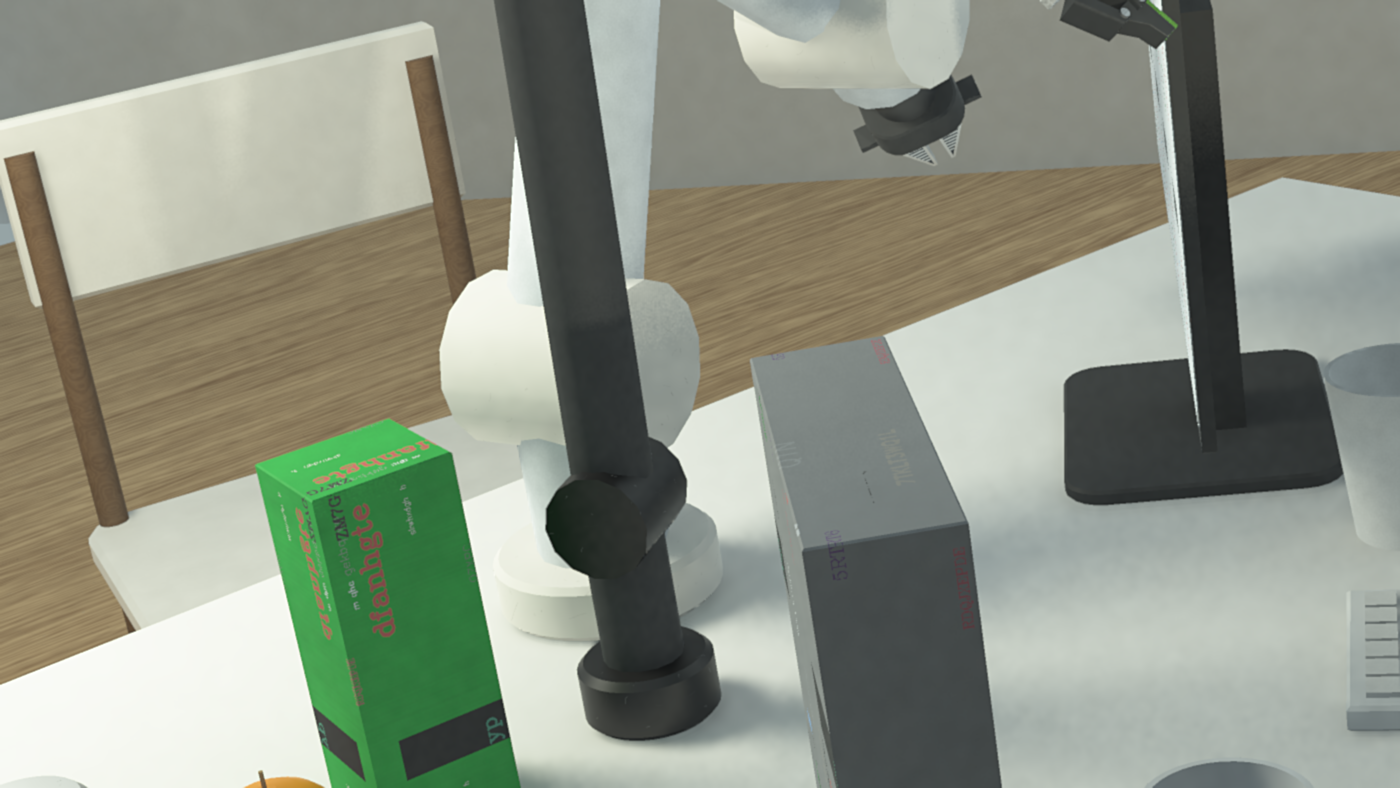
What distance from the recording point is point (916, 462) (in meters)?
0.805

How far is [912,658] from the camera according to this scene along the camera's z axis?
0.767m

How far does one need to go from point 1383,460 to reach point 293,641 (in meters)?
0.651

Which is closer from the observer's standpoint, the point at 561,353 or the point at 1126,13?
the point at 1126,13

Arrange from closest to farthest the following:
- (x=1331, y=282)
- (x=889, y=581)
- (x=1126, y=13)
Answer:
(x=889, y=581) → (x=1126, y=13) → (x=1331, y=282)

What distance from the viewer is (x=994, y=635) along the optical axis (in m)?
1.310

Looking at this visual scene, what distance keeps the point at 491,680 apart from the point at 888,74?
498mm

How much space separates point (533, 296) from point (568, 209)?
0.194 meters

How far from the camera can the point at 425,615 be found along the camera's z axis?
115.4 cm

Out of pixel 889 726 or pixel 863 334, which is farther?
pixel 863 334

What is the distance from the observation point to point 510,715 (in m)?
1.310

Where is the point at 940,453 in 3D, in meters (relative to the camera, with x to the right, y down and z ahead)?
(0.159, 0.039, 1.568)

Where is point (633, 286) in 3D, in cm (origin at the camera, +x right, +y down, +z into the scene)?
(-3.8, -6.1, 134.2)

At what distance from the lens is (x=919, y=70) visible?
1.476m

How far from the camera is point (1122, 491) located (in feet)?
4.736

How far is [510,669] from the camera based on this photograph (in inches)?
53.72

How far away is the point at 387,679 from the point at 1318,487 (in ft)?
1.961

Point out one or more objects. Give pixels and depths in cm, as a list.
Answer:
- monitor (1153, 401): 156.9 cm
